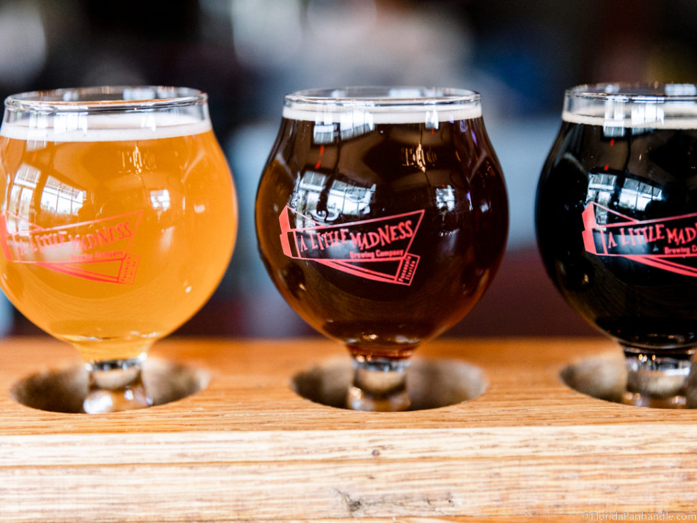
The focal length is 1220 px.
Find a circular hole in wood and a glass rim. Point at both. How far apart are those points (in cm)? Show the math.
Circular hole in wood: pixel (77, 385), depth ≈ 35.3 cm
Glass rim: pixel (105, 99), depth ≈ 34.1 cm
Difference in the image plane ≈ 8.2 cm
Depth difference = 35.3 - 34.1 = 1.2 cm
Straight-line distance = sqrt(difference in the image plane^2 + depth difference^2) = sqrt(8.2^2 + 1.2^2) = 8.3 cm
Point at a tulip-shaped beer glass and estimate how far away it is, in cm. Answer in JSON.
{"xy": [381, 222], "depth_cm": 29.3}
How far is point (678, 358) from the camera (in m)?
0.323
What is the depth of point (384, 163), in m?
0.294
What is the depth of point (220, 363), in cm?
35.6
